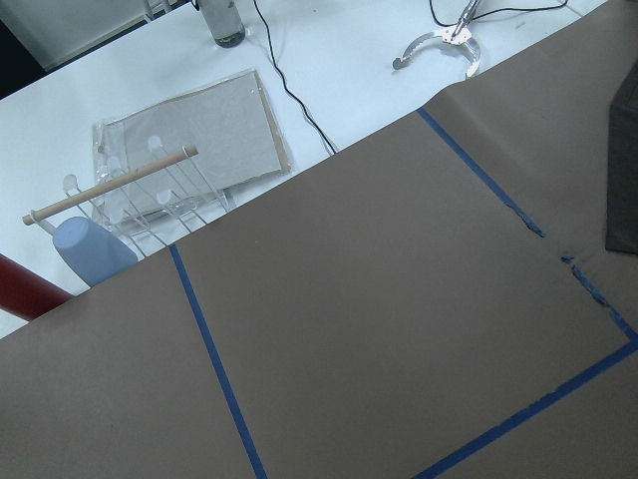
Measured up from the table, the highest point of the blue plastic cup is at 62 millimetres.
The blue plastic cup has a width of 67 millimetres.
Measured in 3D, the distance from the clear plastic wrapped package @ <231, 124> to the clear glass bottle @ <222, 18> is 244 millimetres.
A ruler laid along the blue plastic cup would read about 94 millimetres.
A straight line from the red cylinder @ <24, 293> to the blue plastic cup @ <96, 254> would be 113 millimetres long.
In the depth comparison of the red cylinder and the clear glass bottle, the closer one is the red cylinder.
